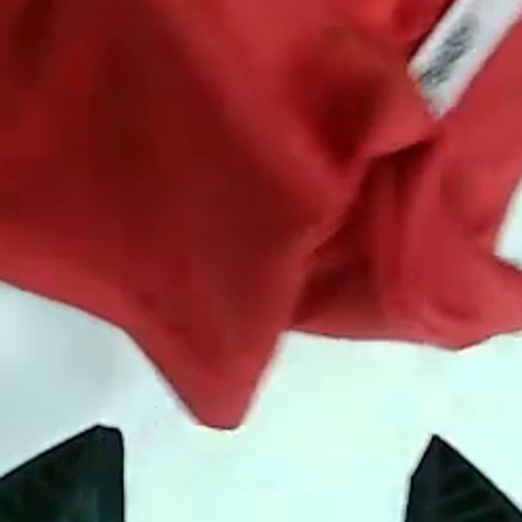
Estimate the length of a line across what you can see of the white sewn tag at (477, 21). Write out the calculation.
Actual span ≈ 1.1 cm
Edge pixels: (452, 2), (500, 40)
Span in the image = sqrt((500 - 452)^2 + (40 - 2)^2) = 61 px
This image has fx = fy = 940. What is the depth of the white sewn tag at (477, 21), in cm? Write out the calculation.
Distance = focal length * actual span / span in the image = 940 * 1.1 / 61 = 17.0 cm
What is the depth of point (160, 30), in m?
0.13
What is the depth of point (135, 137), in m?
0.14
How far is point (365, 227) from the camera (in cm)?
14.2
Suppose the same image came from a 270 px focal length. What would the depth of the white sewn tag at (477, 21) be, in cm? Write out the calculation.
Distance = focal length * actual span / span in the image = 270 * 1.1 / 61 = 4.9 cm
